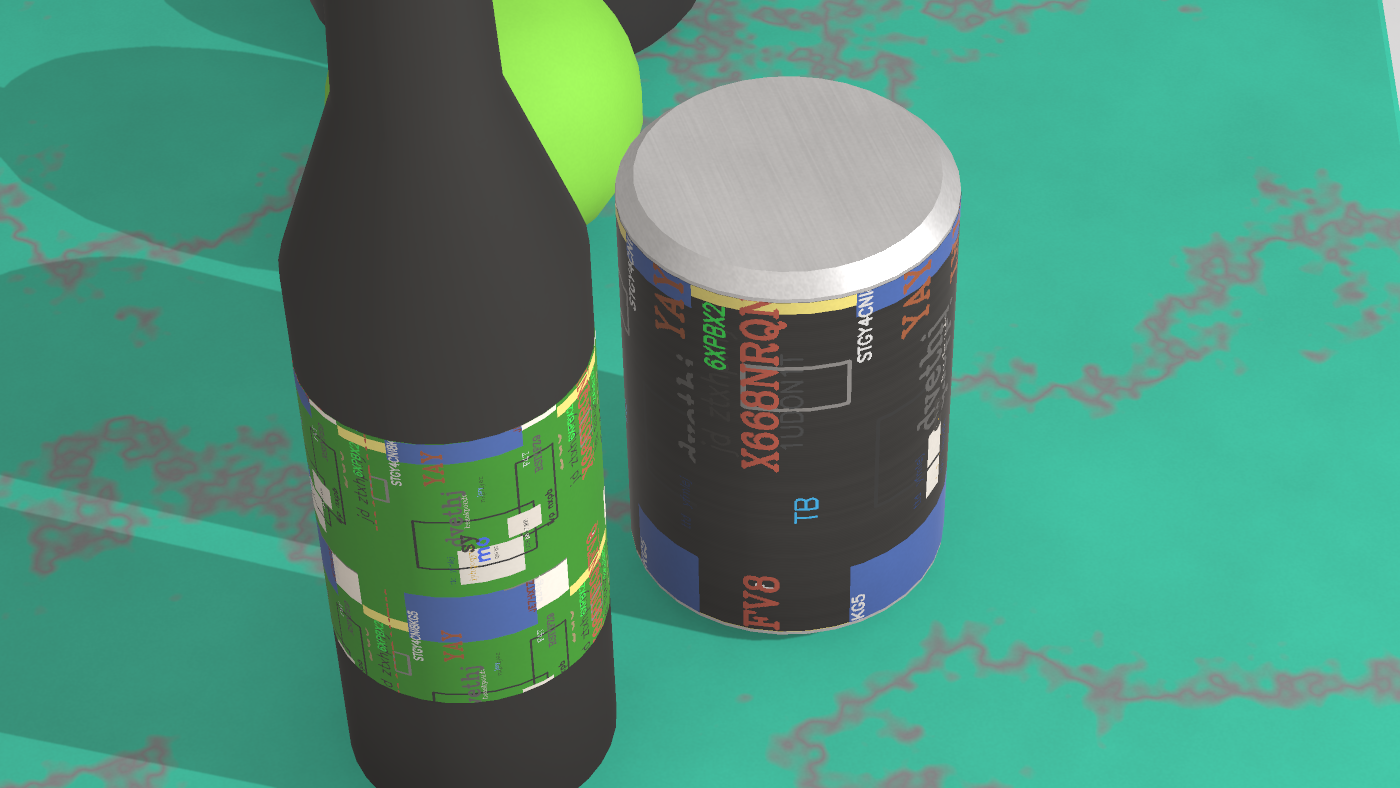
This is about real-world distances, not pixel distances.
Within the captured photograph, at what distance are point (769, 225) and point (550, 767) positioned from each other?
0.126 meters

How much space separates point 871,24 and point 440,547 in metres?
0.318

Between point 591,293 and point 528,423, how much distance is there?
0.029m

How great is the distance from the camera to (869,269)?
0.614m

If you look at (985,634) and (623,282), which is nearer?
(623,282)

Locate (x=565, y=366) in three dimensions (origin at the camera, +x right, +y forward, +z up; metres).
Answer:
(-0.026, 0.574, 0.005)

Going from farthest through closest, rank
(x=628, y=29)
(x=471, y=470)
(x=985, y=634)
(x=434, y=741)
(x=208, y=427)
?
(x=628, y=29) > (x=208, y=427) > (x=985, y=634) > (x=434, y=741) > (x=471, y=470)

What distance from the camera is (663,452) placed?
0.659 meters

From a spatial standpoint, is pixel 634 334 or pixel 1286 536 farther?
pixel 1286 536

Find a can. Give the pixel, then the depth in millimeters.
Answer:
(787, 350), 621 millimeters

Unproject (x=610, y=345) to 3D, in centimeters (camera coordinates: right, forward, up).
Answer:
(-2.3, 75.9, 1.2)

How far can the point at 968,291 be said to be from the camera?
0.772 meters

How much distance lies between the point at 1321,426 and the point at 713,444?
17.4 centimetres

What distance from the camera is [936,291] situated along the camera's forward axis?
63.2 centimetres

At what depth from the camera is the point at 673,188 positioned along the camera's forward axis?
0.631 meters

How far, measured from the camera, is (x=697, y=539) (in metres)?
0.668

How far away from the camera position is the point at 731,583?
2.207 ft

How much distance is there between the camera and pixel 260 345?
76.2 centimetres
